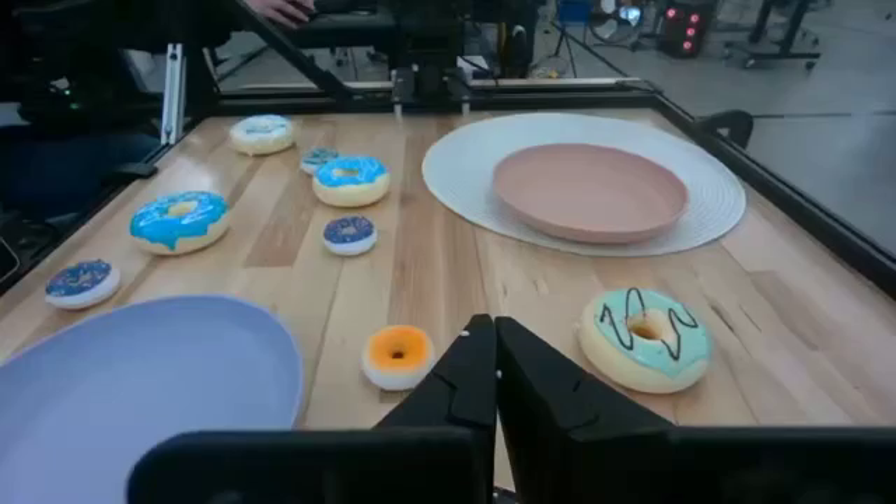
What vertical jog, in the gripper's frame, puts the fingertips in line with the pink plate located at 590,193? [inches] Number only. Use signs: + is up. -2.1
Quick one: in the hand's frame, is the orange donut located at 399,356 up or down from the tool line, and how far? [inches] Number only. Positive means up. -4.4
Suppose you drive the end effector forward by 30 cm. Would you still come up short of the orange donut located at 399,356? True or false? false
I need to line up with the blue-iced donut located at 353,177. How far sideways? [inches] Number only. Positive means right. -4.4
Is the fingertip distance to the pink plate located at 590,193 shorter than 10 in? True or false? false
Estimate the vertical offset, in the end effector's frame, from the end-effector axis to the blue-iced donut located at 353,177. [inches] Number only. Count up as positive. -1.4
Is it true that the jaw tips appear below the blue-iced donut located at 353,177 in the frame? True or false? true
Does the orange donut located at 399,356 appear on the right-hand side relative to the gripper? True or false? false
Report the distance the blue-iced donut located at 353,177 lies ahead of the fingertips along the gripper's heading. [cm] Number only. 37.9
